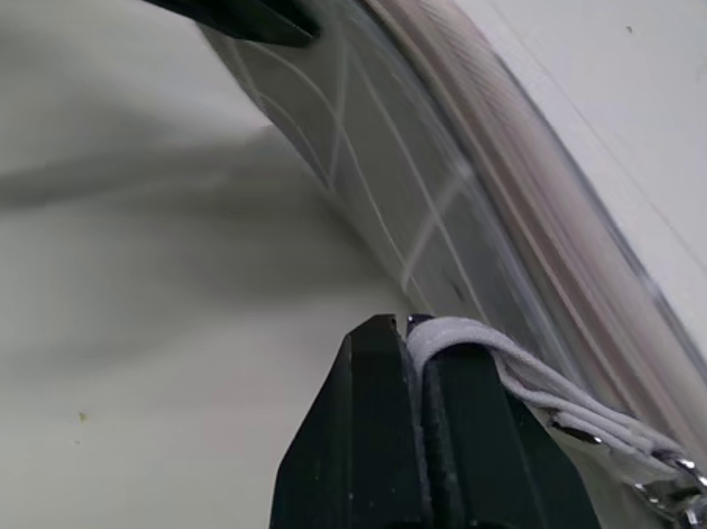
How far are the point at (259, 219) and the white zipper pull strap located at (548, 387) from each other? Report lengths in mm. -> 128
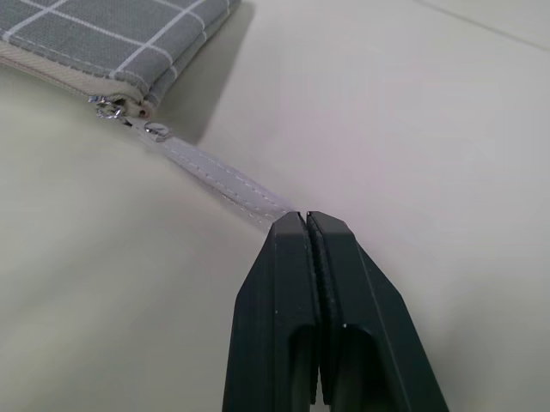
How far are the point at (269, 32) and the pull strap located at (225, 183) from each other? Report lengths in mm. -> 106
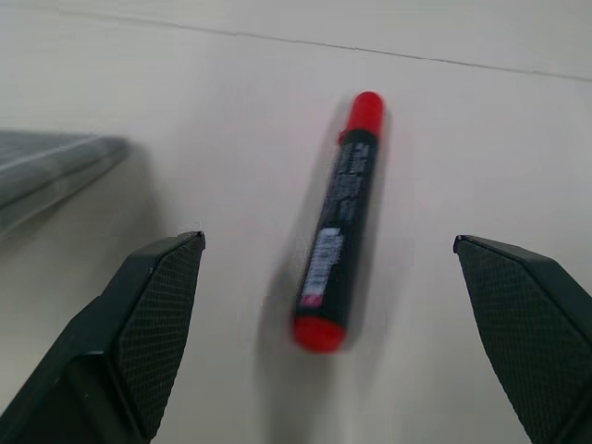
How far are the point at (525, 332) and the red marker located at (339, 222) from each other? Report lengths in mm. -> 76
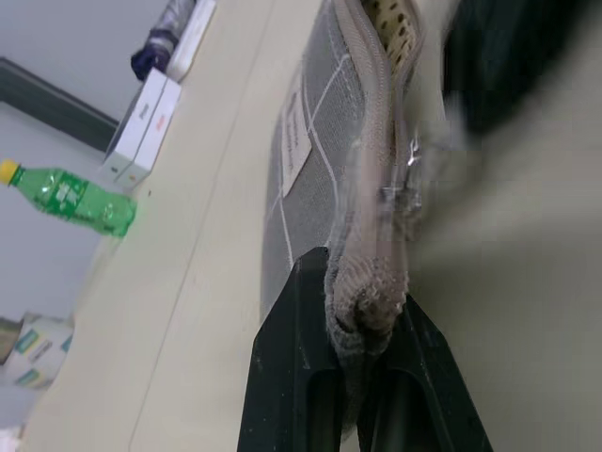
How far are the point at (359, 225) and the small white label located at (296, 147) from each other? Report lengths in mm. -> 94
